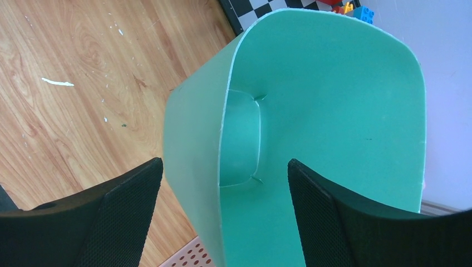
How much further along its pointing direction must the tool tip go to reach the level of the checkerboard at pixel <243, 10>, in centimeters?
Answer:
about 33.1 cm
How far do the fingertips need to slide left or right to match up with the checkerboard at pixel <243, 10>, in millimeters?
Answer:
right 21 mm
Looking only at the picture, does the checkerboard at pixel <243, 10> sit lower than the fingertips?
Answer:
no
